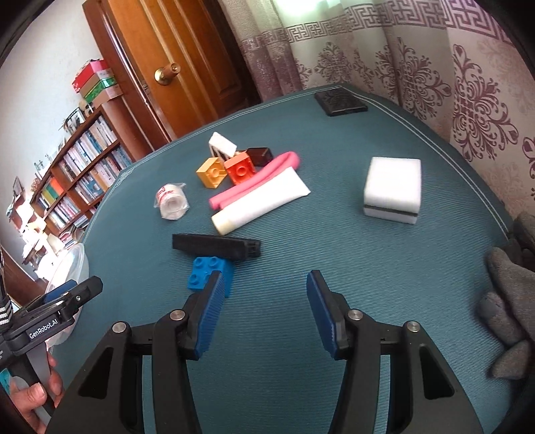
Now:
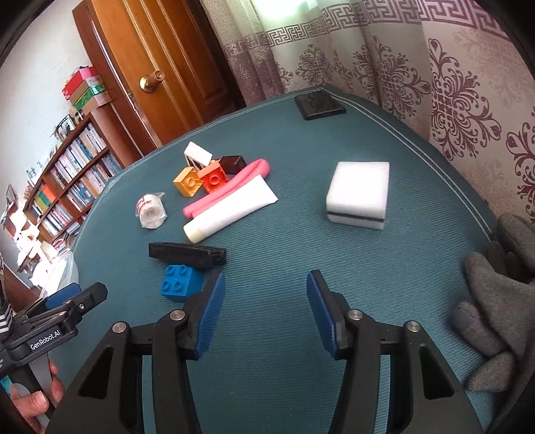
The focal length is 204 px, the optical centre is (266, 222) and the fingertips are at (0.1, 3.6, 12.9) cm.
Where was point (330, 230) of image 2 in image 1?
[366, 224]
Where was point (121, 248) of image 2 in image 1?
[136, 240]
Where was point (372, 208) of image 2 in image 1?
[407, 202]
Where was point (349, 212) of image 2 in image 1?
[385, 205]
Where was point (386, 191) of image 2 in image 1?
[419, 187]
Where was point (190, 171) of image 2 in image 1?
[214, 161]
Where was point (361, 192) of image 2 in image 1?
[396, 186]
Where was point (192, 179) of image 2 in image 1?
[217, 169]
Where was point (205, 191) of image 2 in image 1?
[231, 182]
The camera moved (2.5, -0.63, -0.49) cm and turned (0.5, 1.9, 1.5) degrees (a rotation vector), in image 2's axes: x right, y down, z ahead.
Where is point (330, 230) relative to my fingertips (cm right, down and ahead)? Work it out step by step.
In image 1: (366, 224)
Lens distortion: too large to triangulate
Depth ≈ 16.8 cm
Right of the camera ≈ 5.5 cm
Down from the camera ≈ 0.7 cm
Offset = (right, down, depth) - fingertips = (5.5, 0.7, 16.8) - (0.1, 3.6, 12.9) = (5.4, -2.9, 3.9) cm
If I closed now, would that point be between the fingertips? no
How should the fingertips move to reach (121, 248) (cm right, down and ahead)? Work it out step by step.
In image 1: (136, 240)
Lens distortion: too large to triangulate
Depth ≈ 24.9 cm
Right of the camera ≈ -21.9 cm
Down from the camera ≈ 4.0 cm
Offset = (right, down, depth) - fingertips = (-21.9, 4.0, 24.9) - (0.1, 3.6, 12.9) = (-22.0, 0.4, 12.0) cm
If I closed now, would that point be between the fingertips? no
